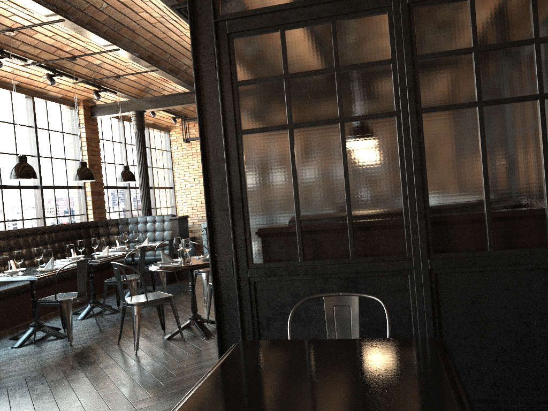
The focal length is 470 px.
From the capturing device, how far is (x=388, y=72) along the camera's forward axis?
2.75 metres

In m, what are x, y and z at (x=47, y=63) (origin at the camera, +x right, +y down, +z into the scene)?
(-3.20, -2.00, 6.72)

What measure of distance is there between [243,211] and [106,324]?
11.7ft

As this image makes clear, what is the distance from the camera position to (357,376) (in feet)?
4.91

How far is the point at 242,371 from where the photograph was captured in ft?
5.33

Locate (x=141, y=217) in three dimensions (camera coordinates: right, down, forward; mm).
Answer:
(-2476, 224, 8837)

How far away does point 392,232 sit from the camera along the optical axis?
2776 millimetres

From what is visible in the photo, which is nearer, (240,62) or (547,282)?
(547,282)

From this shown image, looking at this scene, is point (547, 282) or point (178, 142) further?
point (178, 142)

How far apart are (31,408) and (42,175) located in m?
5.84

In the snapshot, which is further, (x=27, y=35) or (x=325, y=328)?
(x=27, y=35)

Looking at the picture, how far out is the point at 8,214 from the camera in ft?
24.6

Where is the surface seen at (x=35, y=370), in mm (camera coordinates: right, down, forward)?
(-2114, 1459, 4208)

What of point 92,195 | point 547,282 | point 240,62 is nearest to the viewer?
point 547,282

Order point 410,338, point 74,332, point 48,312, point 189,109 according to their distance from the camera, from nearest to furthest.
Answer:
1. point 410,338
2. point 74,332
3. point 48,312
4. point 189,109

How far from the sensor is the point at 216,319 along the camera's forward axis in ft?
9.81

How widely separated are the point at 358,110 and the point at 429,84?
422mm

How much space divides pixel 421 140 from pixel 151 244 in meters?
5.53

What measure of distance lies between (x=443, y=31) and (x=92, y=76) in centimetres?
642

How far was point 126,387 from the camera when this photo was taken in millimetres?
3606

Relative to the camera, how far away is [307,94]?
2857 mm

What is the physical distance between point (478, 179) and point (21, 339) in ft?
15.8

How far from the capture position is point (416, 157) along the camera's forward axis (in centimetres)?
271
